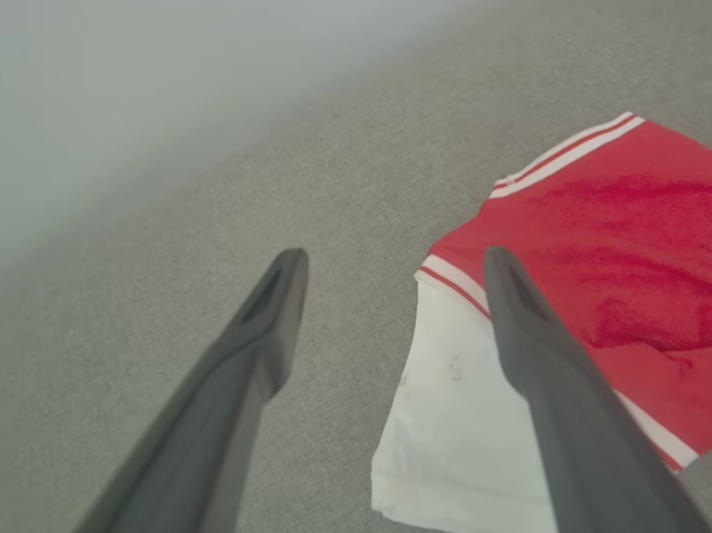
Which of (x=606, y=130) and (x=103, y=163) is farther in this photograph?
(x=103, y=163)

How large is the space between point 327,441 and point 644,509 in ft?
0.748

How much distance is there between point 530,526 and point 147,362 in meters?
0.255

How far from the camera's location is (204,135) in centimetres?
55.4

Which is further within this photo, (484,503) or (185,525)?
(484,503)

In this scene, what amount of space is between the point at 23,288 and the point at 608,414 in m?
0.456

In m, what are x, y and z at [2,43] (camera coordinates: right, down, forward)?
(-0.308, -0.194, 0.396)

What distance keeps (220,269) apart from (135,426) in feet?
0.368

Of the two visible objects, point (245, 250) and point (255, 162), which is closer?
point (245, 250)

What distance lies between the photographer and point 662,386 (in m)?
0.204

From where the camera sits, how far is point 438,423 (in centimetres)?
24.9

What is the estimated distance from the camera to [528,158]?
12.00 inches

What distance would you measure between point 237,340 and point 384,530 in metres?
0.201

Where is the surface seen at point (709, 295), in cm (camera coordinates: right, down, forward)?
(18.1, 1.6, 20.9)

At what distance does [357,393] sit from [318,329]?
1.93 inches

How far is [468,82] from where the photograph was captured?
0.360m

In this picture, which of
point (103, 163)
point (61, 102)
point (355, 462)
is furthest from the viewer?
point (103, 163)

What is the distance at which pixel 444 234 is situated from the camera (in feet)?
0.974

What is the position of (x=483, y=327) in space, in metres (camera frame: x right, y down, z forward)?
(0.073, 0.035, 0.254)

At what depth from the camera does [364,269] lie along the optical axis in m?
0.302

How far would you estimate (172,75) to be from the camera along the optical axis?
480mm

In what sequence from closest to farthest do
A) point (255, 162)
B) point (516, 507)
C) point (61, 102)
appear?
1. point (516, 507)
2. point (255, 162)
3. point (61, 102)

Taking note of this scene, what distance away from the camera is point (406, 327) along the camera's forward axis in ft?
0.909
